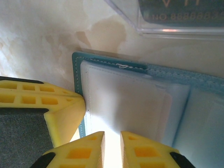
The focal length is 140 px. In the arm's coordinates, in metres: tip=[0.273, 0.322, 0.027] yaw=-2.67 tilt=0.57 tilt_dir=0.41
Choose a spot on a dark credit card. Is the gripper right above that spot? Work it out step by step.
Dark credit card: pixel (178, 8)
Going straight down, the gripper lands at: (118, 131)
Error right in the image ≈ 0.026 m
Error up in the image ≈ 0.077 m
Image right, in the arm's axes = (cos(yaw), sin(yaw)) = (cos(-2.67), sin(-2.67)) = (-0.891, -0.454)
Image up, in the arm's axes = (-sin(yaw), cos(yaw)) = (0.454, -0.891)
Move = error right * image right + error up * image up = 0.026 * (-0.891, -0.454) + 0.077 * (0.454, -0.891) = (0.012, -0.080) m
New position = tip + move = (0.273, 0.322) + (0.012, -0.080) = (0.285, 0.242) m
Distance to move = sqrt(0.012^2 + (-0.080)^2) = 0.081 m
Lined up (within 0.02 m)? 0.081 >= 0.02, so no
